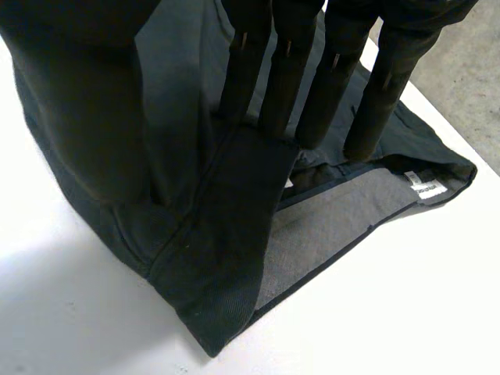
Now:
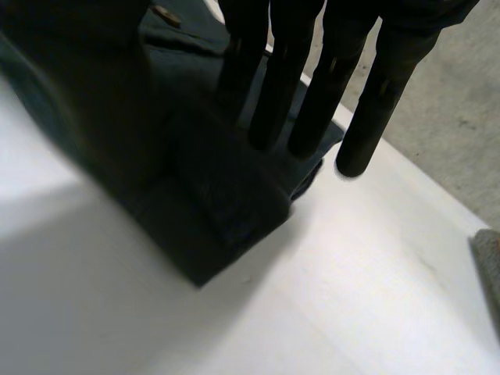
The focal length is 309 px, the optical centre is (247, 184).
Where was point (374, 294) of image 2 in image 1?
[461, 327]
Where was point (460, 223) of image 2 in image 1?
out of view
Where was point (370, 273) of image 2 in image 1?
[461, 309]
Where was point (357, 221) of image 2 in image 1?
[458, 264]
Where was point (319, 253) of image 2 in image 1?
[419, 279]
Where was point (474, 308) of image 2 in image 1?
out of view
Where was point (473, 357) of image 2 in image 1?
out of view
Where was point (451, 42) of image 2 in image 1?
out of view
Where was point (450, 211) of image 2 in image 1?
out of view
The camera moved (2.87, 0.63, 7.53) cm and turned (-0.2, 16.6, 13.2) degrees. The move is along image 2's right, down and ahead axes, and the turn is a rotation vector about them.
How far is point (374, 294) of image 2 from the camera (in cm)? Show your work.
In image 1: (461, 327)
Lens distortion: small
Without the rotation = (461, 327) rotated by (0.2, -16.6, -13.2) degrees = (370, 269)
Shift in y = 269 − 294 = -25 px
Pixels from centre = 269 − 184 = 85 px
Depth = (focal length × move down − pixels from centre × move ahead) / shift = (309 × 0.63 − 85 × 7.53) / (-25) = (194.67 − 640.05) / (-25) = -445.38 / (-25) = 17.8 cm
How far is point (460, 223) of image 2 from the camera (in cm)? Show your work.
In image 1: out of view, so can't triangulate
Estimated depth ≈ 45.7 cm
